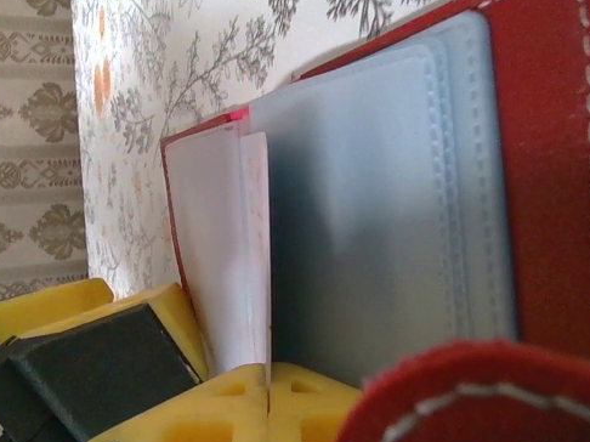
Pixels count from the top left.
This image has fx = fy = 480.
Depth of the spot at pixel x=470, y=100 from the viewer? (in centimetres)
6.4 cm.
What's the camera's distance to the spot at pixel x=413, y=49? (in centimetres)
7.0 cm.
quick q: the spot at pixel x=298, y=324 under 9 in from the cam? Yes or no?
Yes.
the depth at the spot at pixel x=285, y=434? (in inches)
2.6 in.
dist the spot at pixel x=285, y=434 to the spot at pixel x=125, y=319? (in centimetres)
8.4 cm.
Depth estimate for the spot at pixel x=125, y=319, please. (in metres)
0.135 m.
